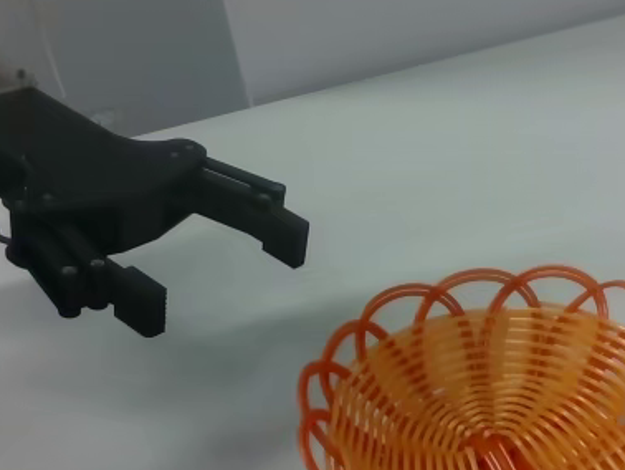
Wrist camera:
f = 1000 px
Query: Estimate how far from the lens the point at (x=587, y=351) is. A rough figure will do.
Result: 34 centimeters
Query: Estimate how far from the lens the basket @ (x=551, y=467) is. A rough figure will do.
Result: 31 centimeters
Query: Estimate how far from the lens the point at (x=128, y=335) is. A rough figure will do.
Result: 48 centimeters
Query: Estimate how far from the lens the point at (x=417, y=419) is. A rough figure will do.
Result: 34 centimeters
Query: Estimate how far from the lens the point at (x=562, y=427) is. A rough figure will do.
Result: 32 centimeters
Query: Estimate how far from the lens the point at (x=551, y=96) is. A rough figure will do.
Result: 68 centimeters
